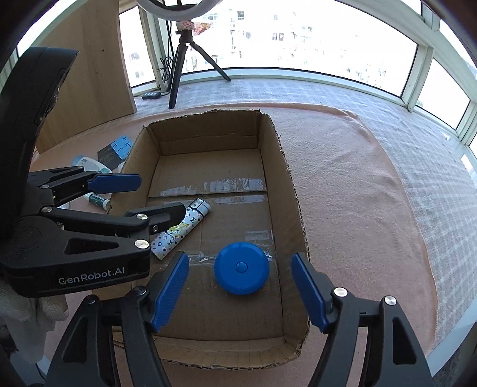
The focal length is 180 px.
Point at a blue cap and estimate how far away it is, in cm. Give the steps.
Location: (241, 268)
Endpoints: (214, 268), (269, 268)
Apparent size = 269 - 214 = 55 px
True size ≈ 4.9 cm
Depth = focal length · true size / apparent size = 180 · 4.9 / 55 = 16.0 cm
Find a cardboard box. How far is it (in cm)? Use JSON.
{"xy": [224, 157], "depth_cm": 25.0}
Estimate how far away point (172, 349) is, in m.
0.109
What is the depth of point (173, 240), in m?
0.181
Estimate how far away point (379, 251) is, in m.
0.175
